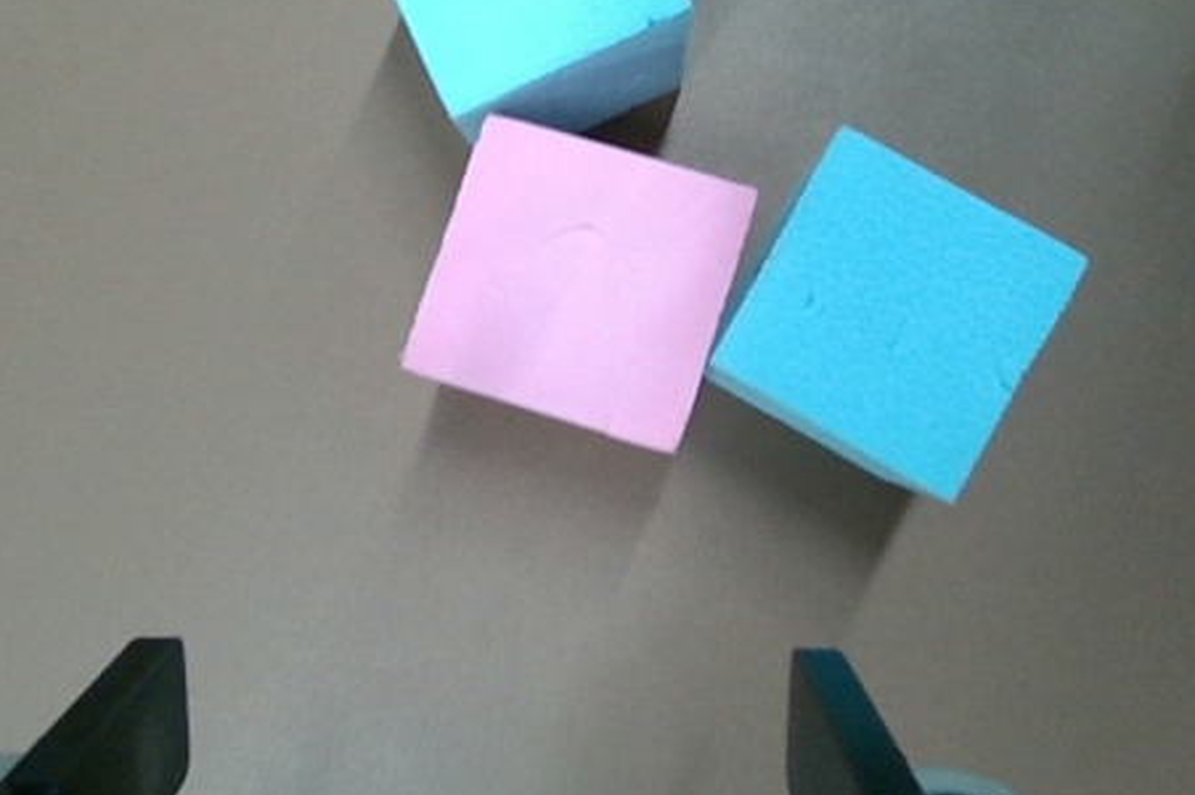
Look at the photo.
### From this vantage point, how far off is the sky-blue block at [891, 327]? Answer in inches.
9 in

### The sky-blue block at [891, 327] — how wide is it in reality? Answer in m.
0.06 m

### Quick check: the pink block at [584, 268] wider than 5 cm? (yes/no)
yes

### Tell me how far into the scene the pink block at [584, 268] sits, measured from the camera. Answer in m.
0.22 m

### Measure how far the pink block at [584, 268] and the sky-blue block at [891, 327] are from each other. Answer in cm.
7 cm

